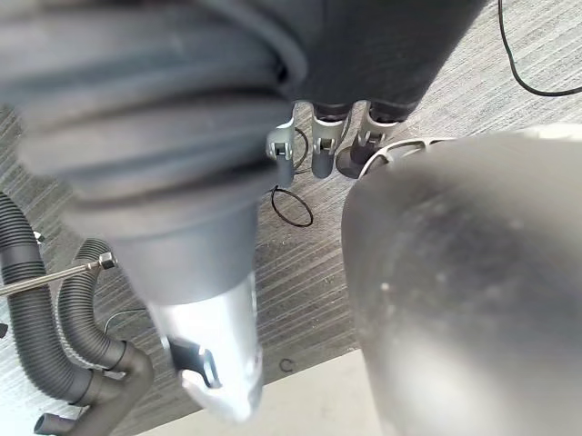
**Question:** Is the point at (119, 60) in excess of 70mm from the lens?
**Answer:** no

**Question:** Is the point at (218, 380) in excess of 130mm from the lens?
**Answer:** no

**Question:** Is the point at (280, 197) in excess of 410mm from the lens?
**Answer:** yes

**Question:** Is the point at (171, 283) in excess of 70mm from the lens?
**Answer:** no

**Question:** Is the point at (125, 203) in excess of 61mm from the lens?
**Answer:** no

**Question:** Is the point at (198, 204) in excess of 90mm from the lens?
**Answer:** no

